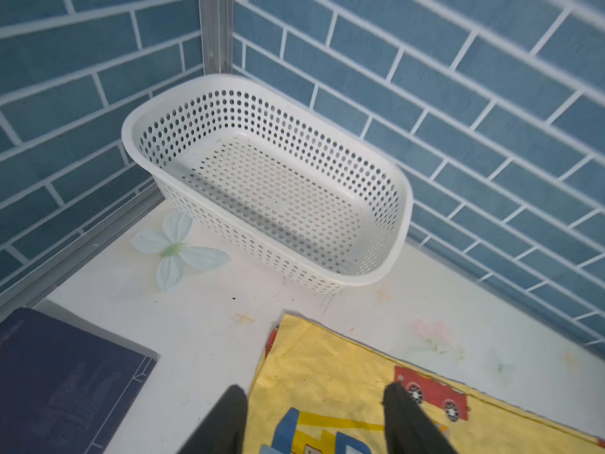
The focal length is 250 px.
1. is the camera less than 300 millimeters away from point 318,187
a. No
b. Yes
a
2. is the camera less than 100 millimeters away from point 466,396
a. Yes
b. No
b
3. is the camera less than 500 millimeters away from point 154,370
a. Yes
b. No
a
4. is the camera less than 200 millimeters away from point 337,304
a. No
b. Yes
a
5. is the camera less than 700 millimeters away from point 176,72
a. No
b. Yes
b
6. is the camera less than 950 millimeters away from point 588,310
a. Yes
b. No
a
